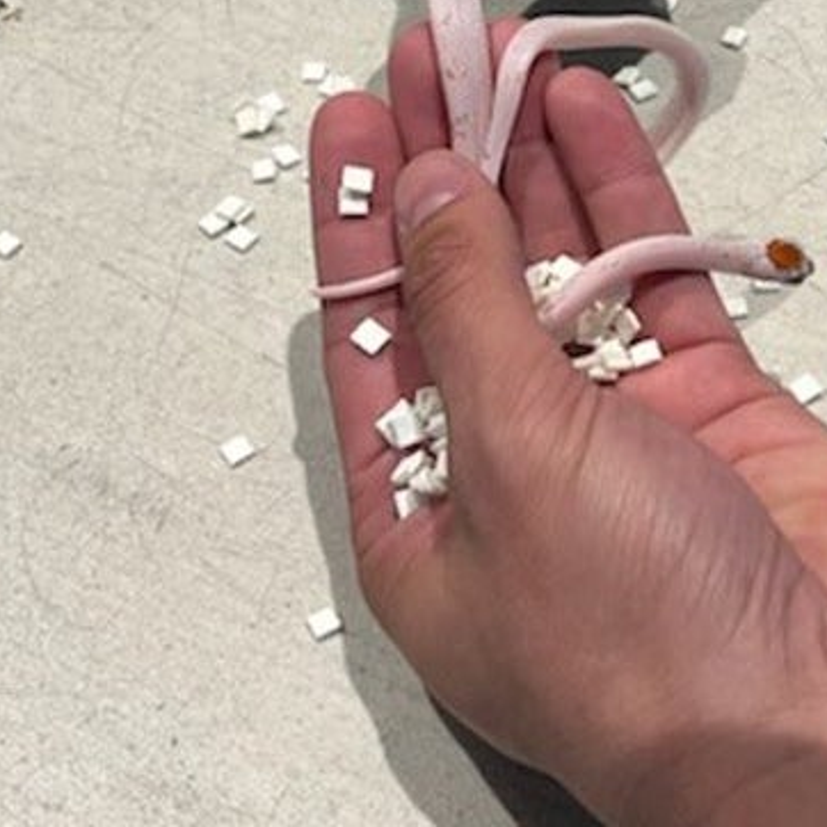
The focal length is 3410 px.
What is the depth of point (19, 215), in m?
0.970
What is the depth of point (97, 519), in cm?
89.3
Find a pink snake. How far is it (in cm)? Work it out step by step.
Location: (501, 115)
Opposite edges: (430, 17), (796, 282)
Apparent span = √((796 - 430)² + (282 - 17)²) = 452 px
Real span ≈ 12.0 cm
Depth = focal length × real span / apparent span = 3410 × 12.0 / 452 = 90.5 cm
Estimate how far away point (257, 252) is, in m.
0.965
